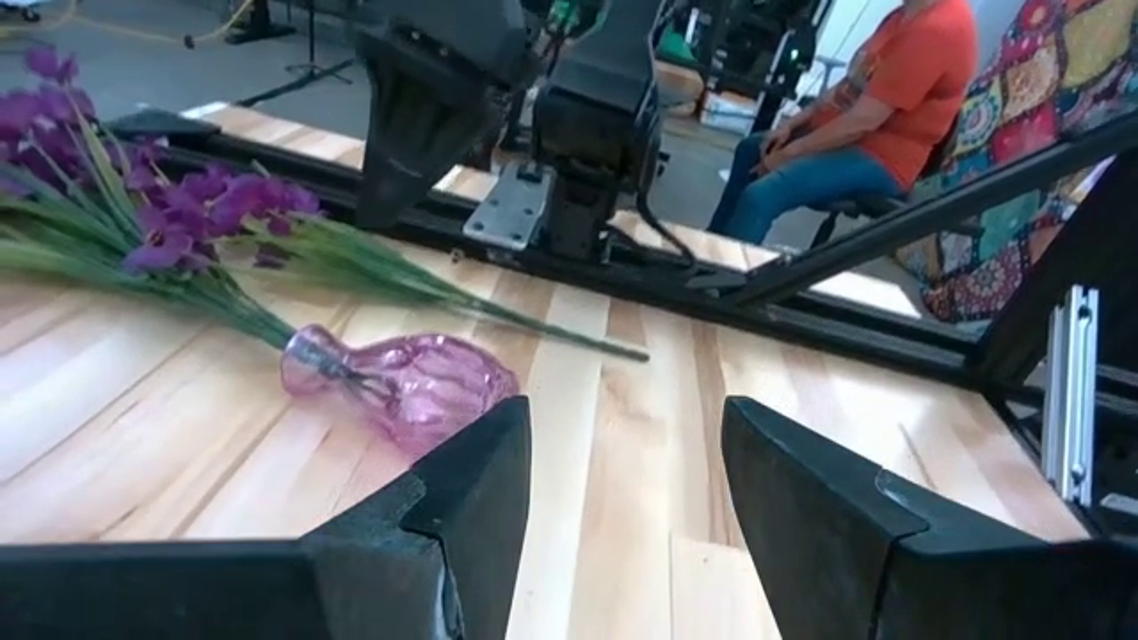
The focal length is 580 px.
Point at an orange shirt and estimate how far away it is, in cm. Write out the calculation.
Pixel: (914, 63)
Edges: (863, 47), (958, 110)
Size in the image = sqrt((958 - 863)^2 + (110 - 47)^2) = 114 px
Real size: about 33.4 cm
Distance from the camera = focal length * real size / size in the image = 580 * 33.4 / 114 = 169.9 cm
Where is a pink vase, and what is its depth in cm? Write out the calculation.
Pixel: (424, 381)
Edges: (373, 424), (420, 334)
Size in the image = sqrt((420 - 373)^2 + (424 - 334)^2) = 102 px
Real size: about 5.1 cm
Distance from the camera = focal length * real size / size in the image = 580 * 5.1 / 102 = 29.0 cm
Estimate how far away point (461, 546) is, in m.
0.064
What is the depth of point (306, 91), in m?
3.109
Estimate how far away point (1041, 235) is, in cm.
222.7
